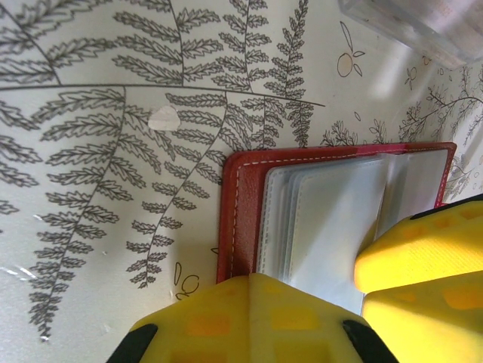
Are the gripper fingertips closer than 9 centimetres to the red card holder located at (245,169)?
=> Yes.
